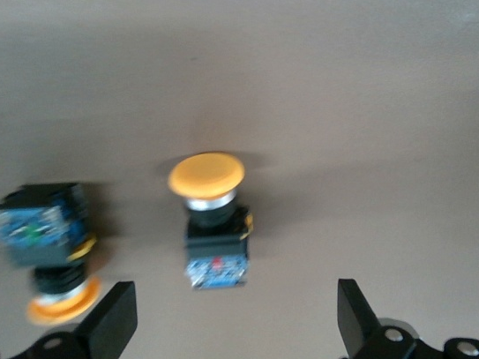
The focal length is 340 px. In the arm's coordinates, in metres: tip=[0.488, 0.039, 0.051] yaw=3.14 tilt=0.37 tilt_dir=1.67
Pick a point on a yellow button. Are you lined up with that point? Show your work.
Yellow button: pixel (209, 216)
Spot straight below the gripper: (239, 244)
Offset right in the image: about -0.015 m
Offset up in the image: about 0.019 m
Image right, in the arm's axes = (cos(yaw), sin(yaw)) = (cos(3.14), sin(3.14)) = (-1.000, 0.002)
Image up, in the arm's axes = (-sin(yaw), cos(yaw)) = (-0.002, -1.000)
Move = offset right * image right + offset up * image up = -0.015 * (-1.000, 0.002) + 0.019 * (-0.002, -1.000) = (0.015, -0.019) m
Target = tip + move = (0.488, 0.039) + (0.015, -0.019) = (0.503, 0.020) m
Length of the move = sqrt(0.015^2 + (-0.019)^2) = 0.024 m
Lined up (within 0.02 m)? 0.024 >= 0.02, so no
